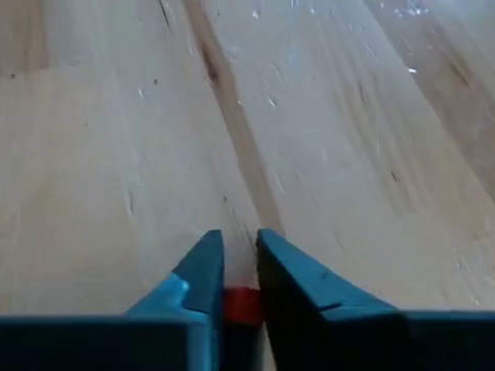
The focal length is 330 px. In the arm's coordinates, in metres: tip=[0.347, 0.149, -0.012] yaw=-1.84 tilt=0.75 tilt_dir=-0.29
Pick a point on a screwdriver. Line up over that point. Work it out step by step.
Screwdriver: at (241, 305)
Going straight down, the gripper lands at: (240, 245)
Error right in the image ≈ -0.001 m
Error up in the image ≈ -0.019 m
Image right, in the arm's axes = (cos(yaw), sin(yaw)) = (cos(-1.84), sin(-1.84)) = (-0.266, -0.964)
Image up, in the arm's axes = (-sin(yaw), cos(yaw)) = (0.964, -0.266)
Move = error right × image right + error up × image up = -0.001 × (-0.266, -0.964) + (-0.019) × (0.964, -0.266) = (-0.018, 0.006) m
New position = tip + move = (0.347, 0.149) + (-0.018, 0.006) = (0.329, 0.155) m
Distance to move = √((-0.018)² + 0.006²) = 0.019 m
Lined up before moving (within 0.02 m)? 0.019 < 0.02, so yes
